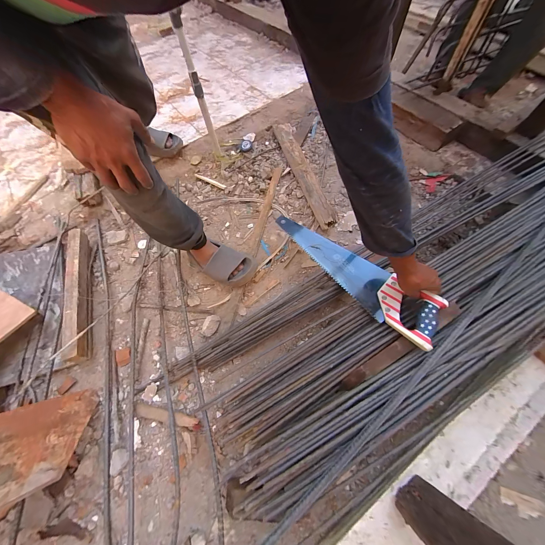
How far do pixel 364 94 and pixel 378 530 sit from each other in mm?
716

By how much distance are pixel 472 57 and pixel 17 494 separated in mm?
1960

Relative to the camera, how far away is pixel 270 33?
147.4cm

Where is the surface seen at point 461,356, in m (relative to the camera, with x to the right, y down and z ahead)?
(0.408, 0.182, 0.500)

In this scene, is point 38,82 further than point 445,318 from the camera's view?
No

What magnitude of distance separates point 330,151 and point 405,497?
1.187 metres

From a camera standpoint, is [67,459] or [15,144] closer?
[67,459]

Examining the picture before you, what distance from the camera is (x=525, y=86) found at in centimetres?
114.6

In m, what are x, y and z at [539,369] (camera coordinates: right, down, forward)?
(0.595, 0.217, 0.515)

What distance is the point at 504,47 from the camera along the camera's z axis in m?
0.947

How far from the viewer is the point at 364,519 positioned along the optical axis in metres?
0.455

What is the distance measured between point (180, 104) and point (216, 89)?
0.711 ft

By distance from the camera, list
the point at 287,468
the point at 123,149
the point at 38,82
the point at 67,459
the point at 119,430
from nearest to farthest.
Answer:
1. the point at 38,82
2. the point at 123,149
3. the point at 287,468
4. the point at 67,459
5. the point at 119,430

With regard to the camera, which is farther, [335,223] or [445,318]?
[335,223]

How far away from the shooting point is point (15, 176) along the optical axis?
101.3 centimetres

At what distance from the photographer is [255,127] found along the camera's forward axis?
3.661 ft

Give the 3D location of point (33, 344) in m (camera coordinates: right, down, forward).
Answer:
(-0.688, 0.208, 0.667)

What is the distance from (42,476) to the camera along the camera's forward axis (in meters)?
0.445

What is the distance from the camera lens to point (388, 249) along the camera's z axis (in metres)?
0.438

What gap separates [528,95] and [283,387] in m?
1.724

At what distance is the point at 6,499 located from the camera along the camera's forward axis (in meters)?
0.401

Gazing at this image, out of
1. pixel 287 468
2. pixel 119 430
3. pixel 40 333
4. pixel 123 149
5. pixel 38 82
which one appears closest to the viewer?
pixel 38 82

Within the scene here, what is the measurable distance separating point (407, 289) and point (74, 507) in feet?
2.943
